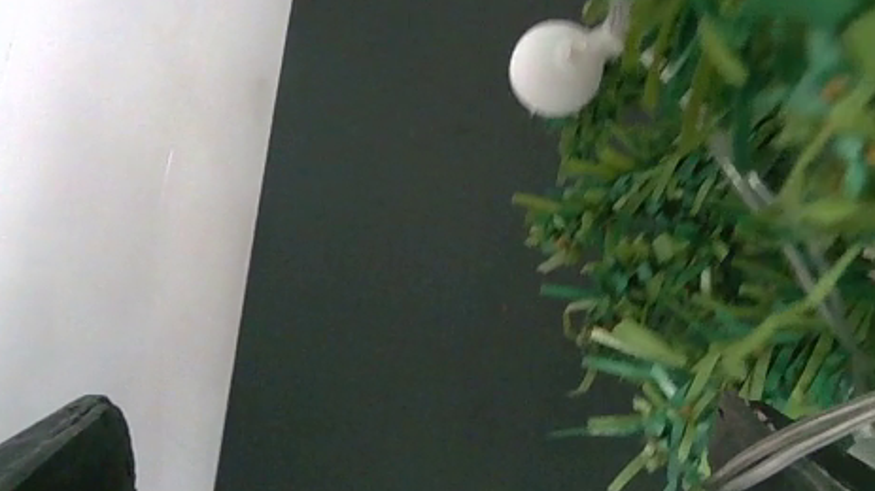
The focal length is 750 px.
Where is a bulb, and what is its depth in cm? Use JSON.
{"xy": [558, 61], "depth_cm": 12.3}
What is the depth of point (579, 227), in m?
0.156
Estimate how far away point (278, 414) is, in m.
0.449
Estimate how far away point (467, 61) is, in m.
0.463
